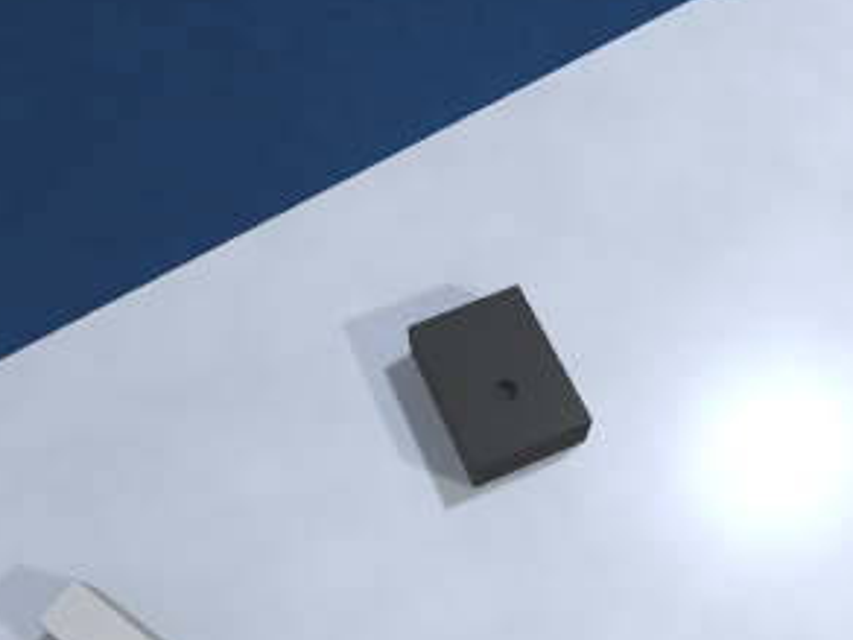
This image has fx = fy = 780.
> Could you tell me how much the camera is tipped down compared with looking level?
around 60 deg
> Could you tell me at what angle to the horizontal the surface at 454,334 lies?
around 0 deg
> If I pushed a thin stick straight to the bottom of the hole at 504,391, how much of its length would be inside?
around 0.5 cm
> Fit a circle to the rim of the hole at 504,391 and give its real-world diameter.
around 1.2 cm
